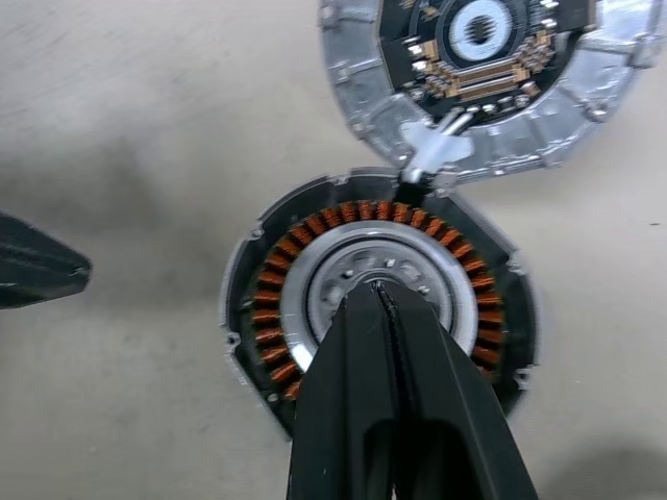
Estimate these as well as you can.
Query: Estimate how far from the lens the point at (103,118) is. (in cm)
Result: 18.5 cm
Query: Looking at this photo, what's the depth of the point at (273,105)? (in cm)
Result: 19.1 cm
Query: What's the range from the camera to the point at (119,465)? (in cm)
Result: 12.6 cm
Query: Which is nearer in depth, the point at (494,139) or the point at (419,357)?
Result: the point at (419,357)
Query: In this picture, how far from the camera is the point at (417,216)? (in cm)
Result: 14.3 cm
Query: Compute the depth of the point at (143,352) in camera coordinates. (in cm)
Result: 14.1 cm
